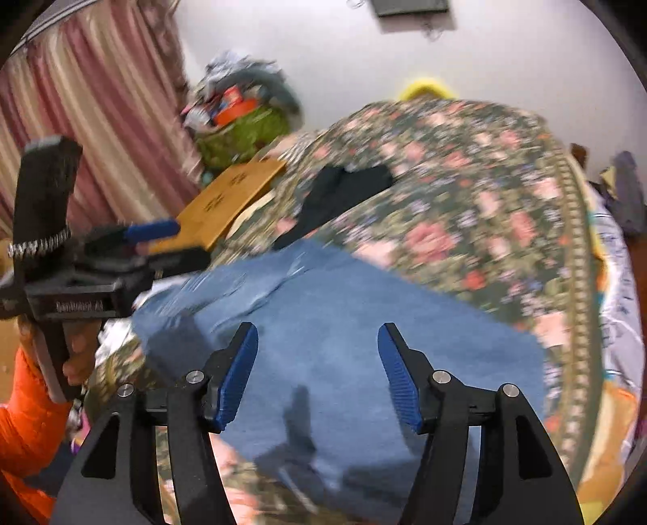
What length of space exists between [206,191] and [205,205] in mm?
122

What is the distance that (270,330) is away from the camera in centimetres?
22.2

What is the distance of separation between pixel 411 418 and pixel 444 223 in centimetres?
29.3

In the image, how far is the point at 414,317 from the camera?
21.2 centimetres

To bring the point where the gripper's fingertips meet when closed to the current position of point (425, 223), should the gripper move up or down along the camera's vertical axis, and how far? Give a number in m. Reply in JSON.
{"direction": "up", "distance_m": 0.095}

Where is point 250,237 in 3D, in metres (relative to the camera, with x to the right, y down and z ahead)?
(-0.140, -0.064, 0.515)

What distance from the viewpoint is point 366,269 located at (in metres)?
0.266

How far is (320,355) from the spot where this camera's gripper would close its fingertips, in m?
0.075

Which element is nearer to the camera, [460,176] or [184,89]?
[460,176]

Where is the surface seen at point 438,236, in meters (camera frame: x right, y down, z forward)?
(0.158, -0.041, 0.295)

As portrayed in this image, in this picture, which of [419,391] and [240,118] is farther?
[240,118]

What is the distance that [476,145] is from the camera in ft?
1.399

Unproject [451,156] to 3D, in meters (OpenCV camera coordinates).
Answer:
(0.285, -0.233, 0.433)

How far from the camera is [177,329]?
0.244 m

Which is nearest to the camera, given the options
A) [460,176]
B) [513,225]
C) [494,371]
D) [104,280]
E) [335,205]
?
[104,280]

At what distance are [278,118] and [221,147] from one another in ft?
1.443

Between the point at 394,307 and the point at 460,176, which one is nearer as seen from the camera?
the point at 394,307

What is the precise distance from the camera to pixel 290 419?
153 mm

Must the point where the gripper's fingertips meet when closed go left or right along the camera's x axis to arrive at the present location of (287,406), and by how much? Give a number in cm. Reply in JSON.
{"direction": "left", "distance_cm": 2.2}

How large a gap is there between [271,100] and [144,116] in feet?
2.970

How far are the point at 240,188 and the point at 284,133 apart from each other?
107.5cm

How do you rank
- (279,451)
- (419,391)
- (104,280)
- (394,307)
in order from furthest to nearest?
1. (394,307)
2. (279,451)
3. (104,280)
4. (419,391)

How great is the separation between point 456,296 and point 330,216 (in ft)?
0.956

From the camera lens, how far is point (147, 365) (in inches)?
8.70

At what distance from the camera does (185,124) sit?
146.9cm

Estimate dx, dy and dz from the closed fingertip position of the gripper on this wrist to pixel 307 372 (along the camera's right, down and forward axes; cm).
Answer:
(-0.8, 4.6, 5.5)

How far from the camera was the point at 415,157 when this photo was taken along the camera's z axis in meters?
0.531
